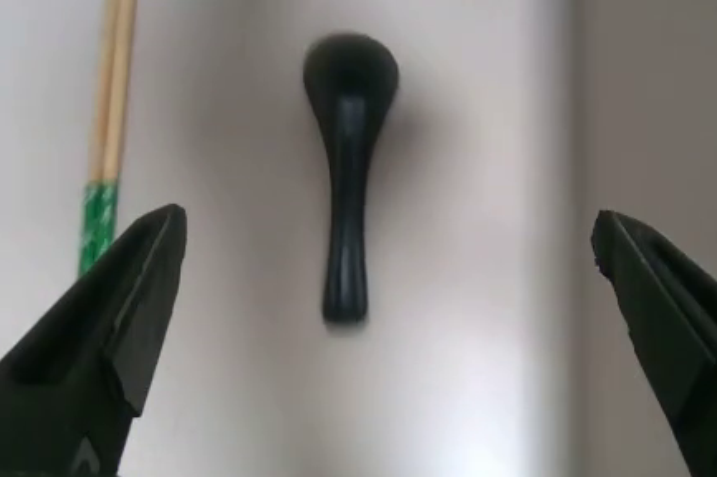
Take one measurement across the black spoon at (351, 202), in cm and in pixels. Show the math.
Real size ≈ 15.0 cm
Edge pixels: (351, 33), (351, 323)
Apparent size = 323 - 33 = 290 px
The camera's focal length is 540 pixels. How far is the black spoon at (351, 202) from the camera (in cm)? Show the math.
Distance from the camera = focal length * real size / apparent size = 540 * 15.0 / 290 = 27.9 cm
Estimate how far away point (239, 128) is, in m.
0.29
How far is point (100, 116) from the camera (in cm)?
28.1
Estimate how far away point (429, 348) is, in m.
0.28
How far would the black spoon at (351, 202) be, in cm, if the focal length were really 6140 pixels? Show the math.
Distance from the camera = focal length * real size / apparent size = 6140 * 15.0 / 290 = 317.6 cm
